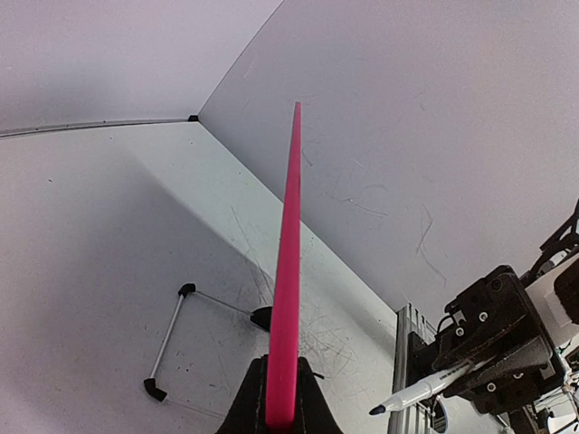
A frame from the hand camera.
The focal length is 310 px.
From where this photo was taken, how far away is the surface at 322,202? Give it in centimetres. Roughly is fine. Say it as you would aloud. Seventy-three centimetres.
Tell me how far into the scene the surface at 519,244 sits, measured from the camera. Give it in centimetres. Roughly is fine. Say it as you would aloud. Fifty-eight centimetres.
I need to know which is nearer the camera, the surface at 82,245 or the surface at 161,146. The surface at 82,245.
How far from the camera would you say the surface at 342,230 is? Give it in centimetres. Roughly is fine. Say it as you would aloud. Seventy-three centimetres.
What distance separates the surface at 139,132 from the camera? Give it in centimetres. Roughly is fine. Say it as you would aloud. Fifty-five centimetres.
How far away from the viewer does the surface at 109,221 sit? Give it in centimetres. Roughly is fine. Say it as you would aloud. Thirty-six centimetres.
